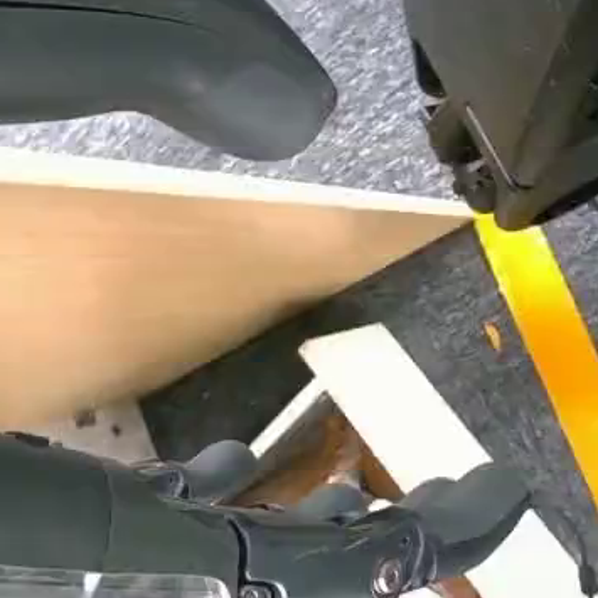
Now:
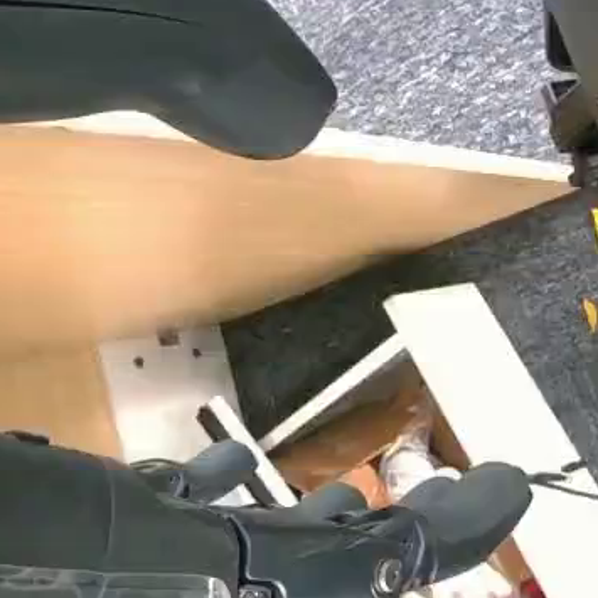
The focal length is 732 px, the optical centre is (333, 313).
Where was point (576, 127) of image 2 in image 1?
[450, 131]
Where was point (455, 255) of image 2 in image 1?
[360, 299]
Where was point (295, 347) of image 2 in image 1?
[216, 411]
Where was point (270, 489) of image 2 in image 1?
hidden
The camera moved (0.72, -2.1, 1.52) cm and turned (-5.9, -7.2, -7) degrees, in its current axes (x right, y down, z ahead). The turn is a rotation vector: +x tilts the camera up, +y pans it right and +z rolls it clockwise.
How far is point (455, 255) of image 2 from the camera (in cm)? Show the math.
Match in image 1: (360, 299)
Lens distortion: small
Corrected for the turn = (360, 299) rotated by (5.9, 7.2, 7) degrees = (460, 232)
Disparity in y = 232 - 255 = -23 px
Pixels from centre = 232 - 313 = -81 px
Depth = (focal length * move down - pixels from centre * move ahead) / disparity = (732 * (-2.1) - (-81) * 1.52) / (-23) = (-1537.2 - (-123.12)) / (-23) = -1414.08 / (-23) = 61.5 cm
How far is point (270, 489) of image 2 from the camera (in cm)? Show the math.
Match in image 1: hidden, so can't triangulate
Estimated depth: about 58.4 cm
